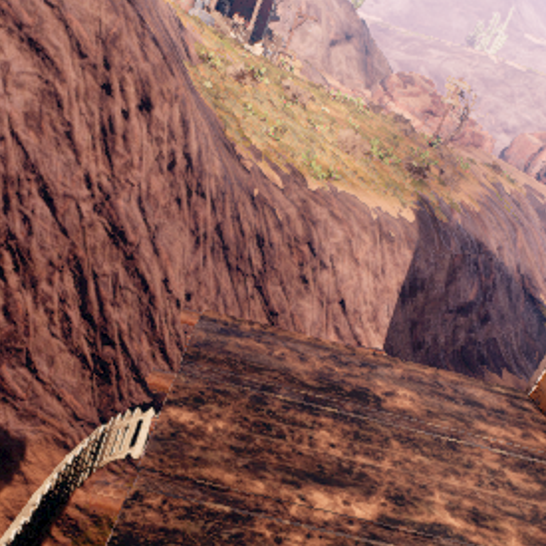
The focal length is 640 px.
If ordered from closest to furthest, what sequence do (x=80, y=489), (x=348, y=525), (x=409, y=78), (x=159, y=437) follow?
(x=348, y=525), (x=159, y=437), (x=80, y=489), (x=409, y=78)

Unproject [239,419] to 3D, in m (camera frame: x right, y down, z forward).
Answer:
(-0.30, 1.34, 5.54)

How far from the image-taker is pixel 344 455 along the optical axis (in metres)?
5.41

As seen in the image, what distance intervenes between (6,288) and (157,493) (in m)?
7.88

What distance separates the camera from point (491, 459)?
20.1 ft

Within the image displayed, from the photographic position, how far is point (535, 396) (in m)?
8.06

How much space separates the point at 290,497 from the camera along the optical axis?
4596 millimetres

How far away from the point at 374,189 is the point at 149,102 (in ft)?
30.2

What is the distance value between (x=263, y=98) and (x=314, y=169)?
463cm

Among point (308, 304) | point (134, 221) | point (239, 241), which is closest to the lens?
point (134, 221)

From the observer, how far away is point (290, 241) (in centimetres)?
1660

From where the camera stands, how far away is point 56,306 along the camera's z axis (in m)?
11.5

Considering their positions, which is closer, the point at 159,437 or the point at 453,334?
the point at 159,437

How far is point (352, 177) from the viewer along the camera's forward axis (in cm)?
2036

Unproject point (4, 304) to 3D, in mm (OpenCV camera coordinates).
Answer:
(-4610, 612, 10974)

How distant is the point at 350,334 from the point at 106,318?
754 cm

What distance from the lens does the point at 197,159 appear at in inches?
561

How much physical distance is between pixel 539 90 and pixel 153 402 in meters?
79.9

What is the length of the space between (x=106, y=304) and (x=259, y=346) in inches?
225

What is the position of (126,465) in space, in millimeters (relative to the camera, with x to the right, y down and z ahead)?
(-2514, 3321, 10462)

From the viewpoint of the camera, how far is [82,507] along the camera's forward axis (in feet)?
29.9

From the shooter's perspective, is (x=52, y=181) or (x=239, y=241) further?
(x=239, y=241)

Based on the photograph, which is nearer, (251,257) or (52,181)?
(52,181)
